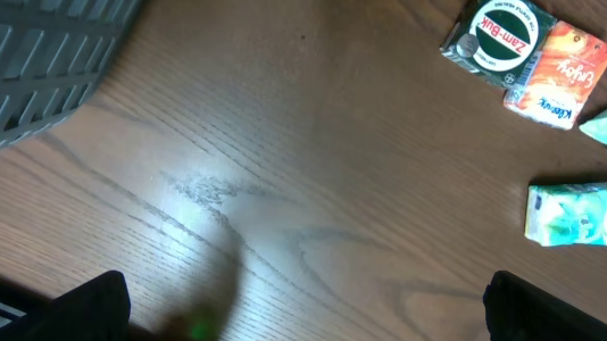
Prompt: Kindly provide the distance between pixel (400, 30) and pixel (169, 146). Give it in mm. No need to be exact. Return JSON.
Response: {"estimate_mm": 220}

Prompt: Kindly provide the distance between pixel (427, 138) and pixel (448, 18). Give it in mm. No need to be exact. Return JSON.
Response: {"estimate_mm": 101}

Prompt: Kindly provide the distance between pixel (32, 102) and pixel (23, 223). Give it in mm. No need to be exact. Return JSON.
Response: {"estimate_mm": 179}

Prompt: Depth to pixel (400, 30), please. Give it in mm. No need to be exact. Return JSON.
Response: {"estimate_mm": 305}

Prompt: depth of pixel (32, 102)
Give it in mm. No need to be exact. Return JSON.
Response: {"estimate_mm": 212}

